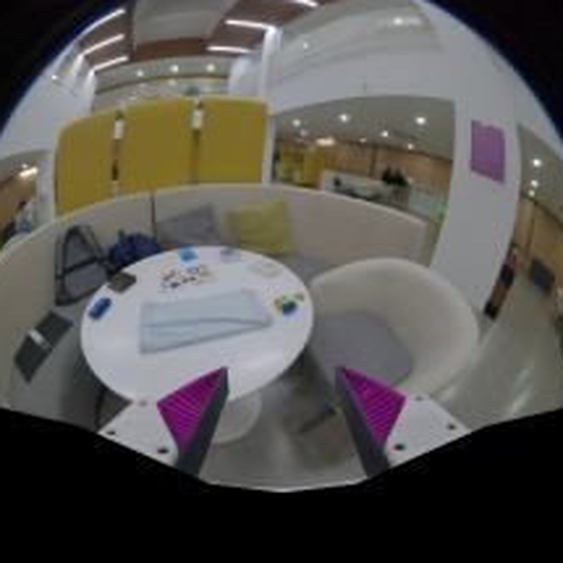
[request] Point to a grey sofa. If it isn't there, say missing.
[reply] (339,226)
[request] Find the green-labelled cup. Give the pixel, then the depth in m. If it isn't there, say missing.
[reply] missing
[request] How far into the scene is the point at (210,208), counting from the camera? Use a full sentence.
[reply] The distance from the camera to the point at (210,208) is 1.57 m.
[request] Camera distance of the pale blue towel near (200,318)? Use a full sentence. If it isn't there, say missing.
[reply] The pale blue towel near (200,318) has a depth from the camera of 0.62 m.
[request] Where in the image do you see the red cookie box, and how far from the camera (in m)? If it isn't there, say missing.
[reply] missing
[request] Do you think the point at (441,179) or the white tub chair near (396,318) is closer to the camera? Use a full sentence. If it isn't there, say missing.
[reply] Between the white tub chair near (396,318) and the point at (441,179), the nearer to the camera turns out to be the white tub chair near (396,318).
